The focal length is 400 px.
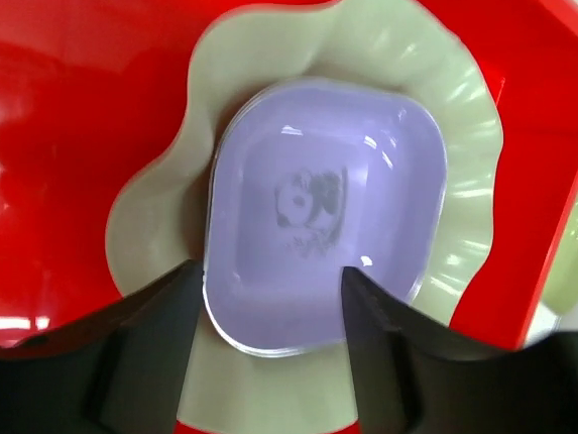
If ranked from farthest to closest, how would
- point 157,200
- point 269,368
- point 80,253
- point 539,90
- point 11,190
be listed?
point 539,90 > point 269,368 > point 80,253 > point 11,190 > point 157,200

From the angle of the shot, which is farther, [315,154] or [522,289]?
[522,289]

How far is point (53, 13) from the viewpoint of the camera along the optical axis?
0.517 feet

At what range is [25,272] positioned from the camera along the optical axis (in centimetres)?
17.4

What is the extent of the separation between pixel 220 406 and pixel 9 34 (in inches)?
6.84

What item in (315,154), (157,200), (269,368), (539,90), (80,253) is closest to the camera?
(157,200)

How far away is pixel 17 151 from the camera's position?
0.162 m

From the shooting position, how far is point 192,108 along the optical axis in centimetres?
12.8

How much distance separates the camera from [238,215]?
215 mm

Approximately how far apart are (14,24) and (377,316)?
170 mm

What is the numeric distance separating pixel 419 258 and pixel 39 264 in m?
0.209

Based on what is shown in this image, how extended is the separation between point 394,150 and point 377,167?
1.4cm

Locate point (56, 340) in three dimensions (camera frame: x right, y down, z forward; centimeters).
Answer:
(-4.4, 2.3, 7.3)

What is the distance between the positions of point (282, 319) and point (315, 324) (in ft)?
0.067

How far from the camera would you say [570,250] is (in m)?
0.494

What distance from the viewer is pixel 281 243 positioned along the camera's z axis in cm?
23.1

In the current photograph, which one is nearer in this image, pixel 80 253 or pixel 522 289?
pixel 80 253

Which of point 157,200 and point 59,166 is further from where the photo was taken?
point 59,166

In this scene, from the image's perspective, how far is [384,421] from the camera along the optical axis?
3.19 inches

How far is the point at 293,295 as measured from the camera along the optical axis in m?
0.240

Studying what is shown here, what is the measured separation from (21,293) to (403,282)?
208mm

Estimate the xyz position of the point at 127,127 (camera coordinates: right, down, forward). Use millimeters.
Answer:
(-75, -41, 183)

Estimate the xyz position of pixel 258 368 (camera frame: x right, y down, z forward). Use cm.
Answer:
(-1.6, 7.8, 20.1)
